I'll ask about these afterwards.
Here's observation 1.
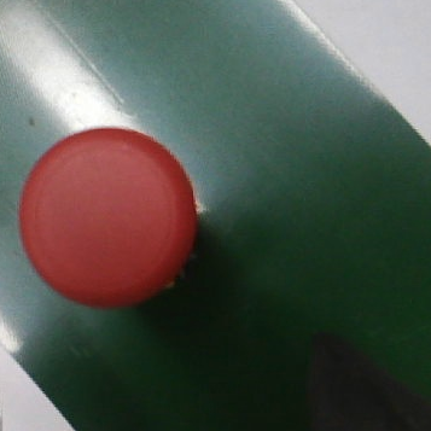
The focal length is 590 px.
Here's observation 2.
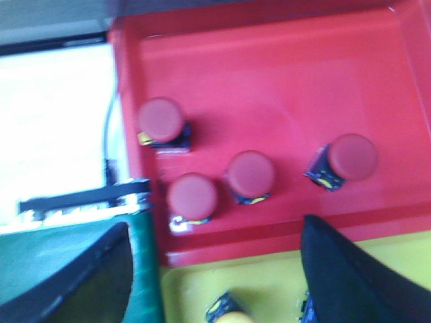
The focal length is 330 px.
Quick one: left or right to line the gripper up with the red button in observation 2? right
